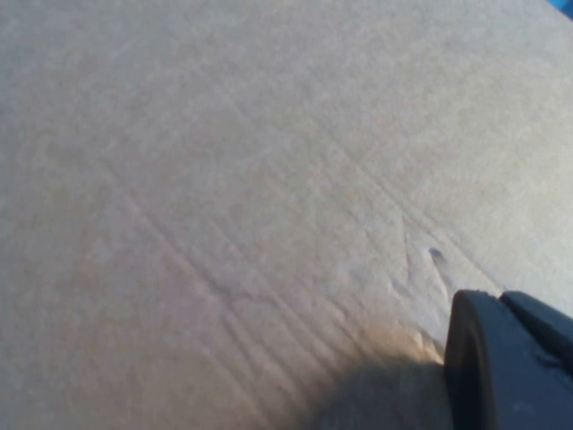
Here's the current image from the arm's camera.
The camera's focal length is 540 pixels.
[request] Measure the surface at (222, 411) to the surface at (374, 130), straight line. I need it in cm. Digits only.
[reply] 6.6
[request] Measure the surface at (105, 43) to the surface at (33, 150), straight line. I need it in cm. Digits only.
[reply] 2.9
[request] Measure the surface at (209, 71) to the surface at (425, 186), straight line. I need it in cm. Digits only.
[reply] 4.9
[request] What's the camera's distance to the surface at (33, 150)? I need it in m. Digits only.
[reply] 0.085
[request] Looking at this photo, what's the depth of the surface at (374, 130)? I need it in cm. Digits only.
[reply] 11.3
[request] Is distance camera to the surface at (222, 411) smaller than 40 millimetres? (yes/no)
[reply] no
